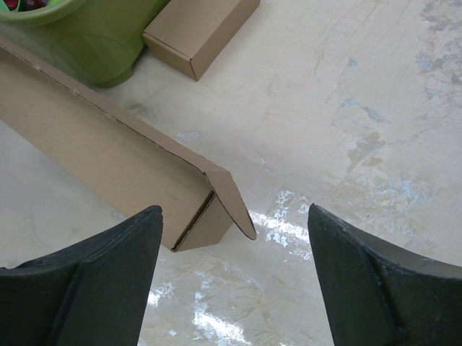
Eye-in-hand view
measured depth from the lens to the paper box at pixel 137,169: 21.8 centimetres
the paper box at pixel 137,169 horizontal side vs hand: Left
